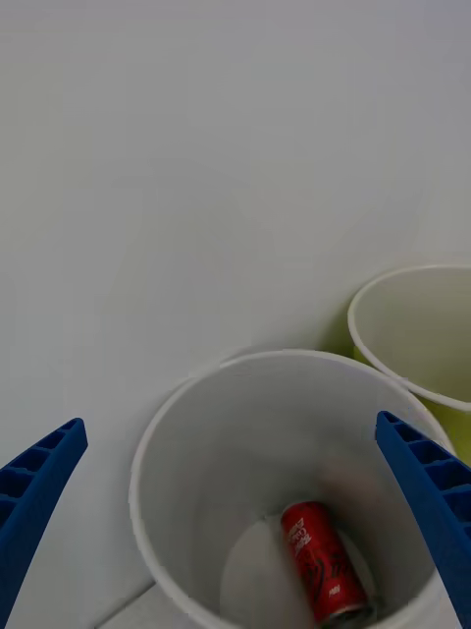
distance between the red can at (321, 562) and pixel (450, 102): 440 millimetres
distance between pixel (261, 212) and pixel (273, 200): 14 millimetres
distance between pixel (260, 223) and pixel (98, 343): 148 millimetres
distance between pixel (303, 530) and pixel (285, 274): 241 millimetres
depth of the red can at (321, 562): 339 millimetres
